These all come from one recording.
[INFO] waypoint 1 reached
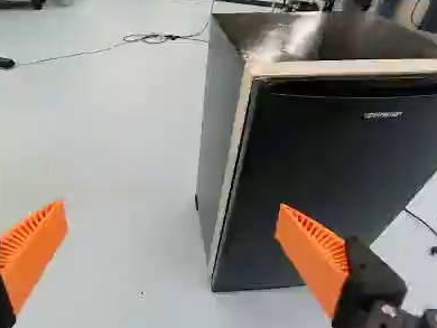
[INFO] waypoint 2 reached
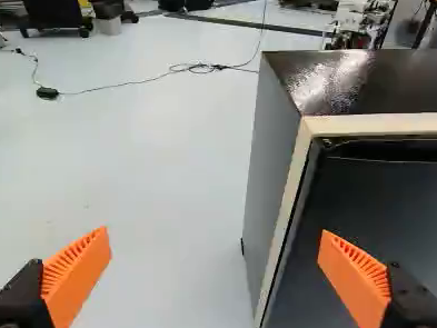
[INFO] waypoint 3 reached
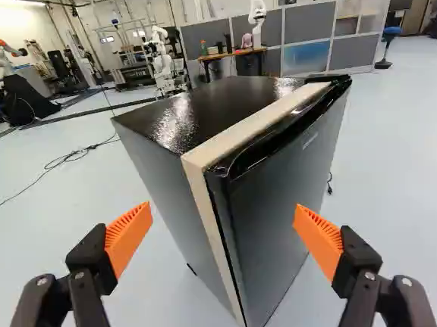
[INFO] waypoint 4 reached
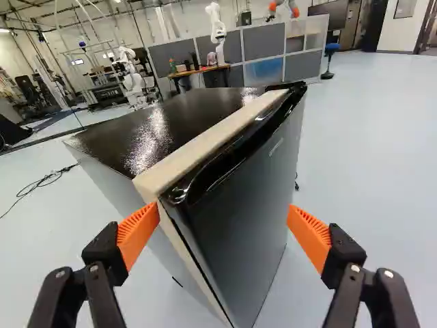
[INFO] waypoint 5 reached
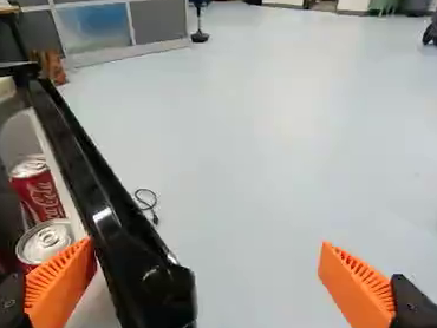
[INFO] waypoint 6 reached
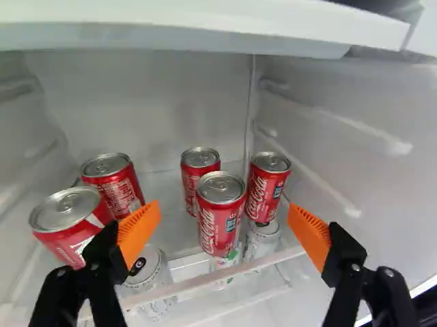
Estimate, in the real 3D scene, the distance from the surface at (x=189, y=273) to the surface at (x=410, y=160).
approximately 427 millimetres
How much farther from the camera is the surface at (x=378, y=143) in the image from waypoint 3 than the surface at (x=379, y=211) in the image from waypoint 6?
1399 millimetres
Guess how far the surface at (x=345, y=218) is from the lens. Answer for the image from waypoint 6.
approximately 203 millimetres
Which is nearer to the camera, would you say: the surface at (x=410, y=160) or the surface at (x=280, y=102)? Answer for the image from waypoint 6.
the surface at (x=410, y=160)
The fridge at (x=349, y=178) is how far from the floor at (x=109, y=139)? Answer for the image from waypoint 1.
approximately 1243 millimetres
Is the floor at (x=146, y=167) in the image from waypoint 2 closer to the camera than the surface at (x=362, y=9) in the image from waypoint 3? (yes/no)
yes
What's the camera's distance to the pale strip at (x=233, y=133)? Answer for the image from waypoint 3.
approximately 291 millimetres
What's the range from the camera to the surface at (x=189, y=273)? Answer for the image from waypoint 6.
approximately 383 millimetres
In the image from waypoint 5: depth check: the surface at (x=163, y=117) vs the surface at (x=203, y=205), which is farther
the surface at (x=163, y=117)
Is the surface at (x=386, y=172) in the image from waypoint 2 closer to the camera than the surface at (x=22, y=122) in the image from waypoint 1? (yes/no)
yes
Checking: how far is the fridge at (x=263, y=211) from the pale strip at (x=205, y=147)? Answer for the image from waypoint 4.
approximately 227 millimetres
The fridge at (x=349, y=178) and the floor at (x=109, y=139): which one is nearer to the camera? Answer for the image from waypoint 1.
the fridge
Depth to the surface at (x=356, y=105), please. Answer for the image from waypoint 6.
approximately 172 millimetres
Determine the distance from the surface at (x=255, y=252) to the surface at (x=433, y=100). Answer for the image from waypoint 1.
approximately 527 millimetres
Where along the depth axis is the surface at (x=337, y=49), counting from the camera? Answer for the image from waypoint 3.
approximately 3266 millimetres
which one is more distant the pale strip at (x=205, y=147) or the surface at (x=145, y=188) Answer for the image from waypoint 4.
the pale strip at (x=205, y=147)
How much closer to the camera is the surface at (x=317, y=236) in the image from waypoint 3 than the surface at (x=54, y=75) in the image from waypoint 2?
2547 millimetres
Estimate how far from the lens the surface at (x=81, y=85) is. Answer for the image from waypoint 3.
approximately 6980 millimetres
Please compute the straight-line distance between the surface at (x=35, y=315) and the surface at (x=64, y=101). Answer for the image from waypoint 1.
approximately 1385 millimetres
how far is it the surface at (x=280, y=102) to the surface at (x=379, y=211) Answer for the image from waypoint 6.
approximately 215 millimetres
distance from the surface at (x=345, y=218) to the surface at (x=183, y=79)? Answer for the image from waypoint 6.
approximately 365 millimetres
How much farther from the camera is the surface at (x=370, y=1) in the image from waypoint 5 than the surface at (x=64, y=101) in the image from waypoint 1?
4675 millimetres
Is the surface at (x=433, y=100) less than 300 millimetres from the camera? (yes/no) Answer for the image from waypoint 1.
no
